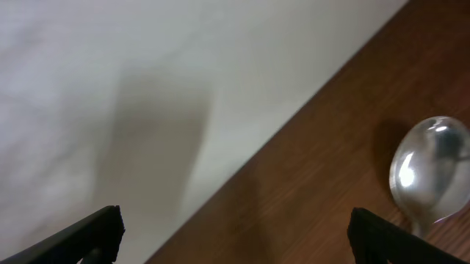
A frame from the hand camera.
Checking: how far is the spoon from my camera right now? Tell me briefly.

The camera is 161 millimeters from the spoon.

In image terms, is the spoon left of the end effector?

no

